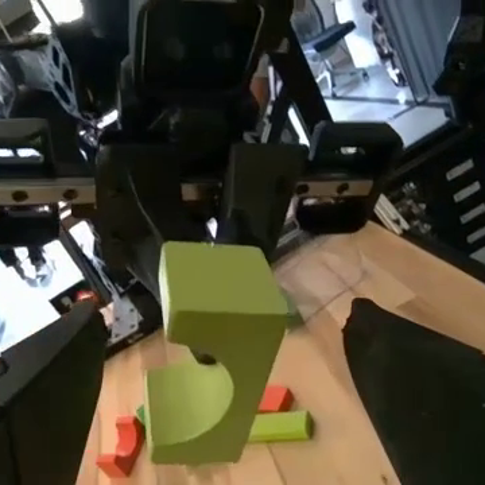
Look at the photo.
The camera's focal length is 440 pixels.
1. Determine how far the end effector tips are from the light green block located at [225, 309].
0.4 in
